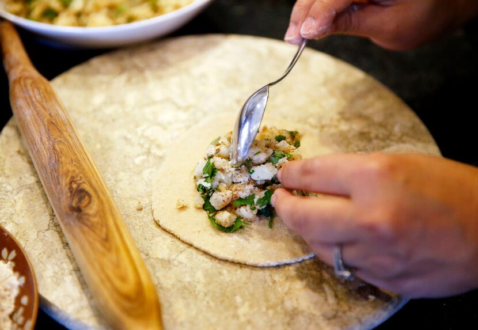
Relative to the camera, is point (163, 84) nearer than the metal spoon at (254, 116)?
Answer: No.
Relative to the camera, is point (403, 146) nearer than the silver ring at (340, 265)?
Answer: No.
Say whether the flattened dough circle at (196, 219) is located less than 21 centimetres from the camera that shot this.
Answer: No.
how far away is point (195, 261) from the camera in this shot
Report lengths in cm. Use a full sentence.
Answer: From where the picture was taken, point (195, 261) is about 40 centimetres away.
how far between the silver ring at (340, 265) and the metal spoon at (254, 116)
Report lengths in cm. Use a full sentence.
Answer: A straight line from the silver ring at (340, 265) to the metal spoon at (254, 116) would be 13 centimetres long.
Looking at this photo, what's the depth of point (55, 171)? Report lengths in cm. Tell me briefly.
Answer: Measured from the camera, point (55, 171) is 41 centimetres away.
